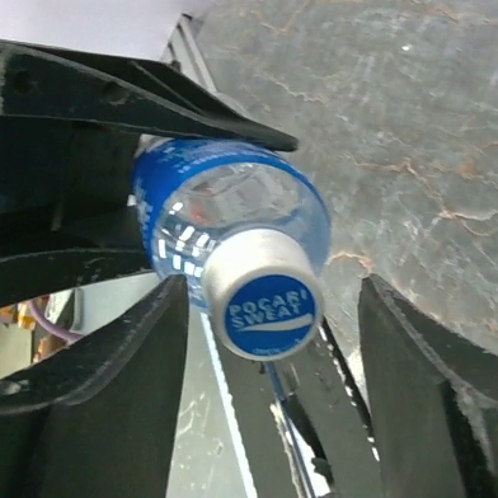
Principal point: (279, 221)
- Identify the blue-labelled bottle and give its position relative to the camera as x, y, z in meters, using the axes x right, y down, z forward.
= (-0.013, -0.001, 0.165)
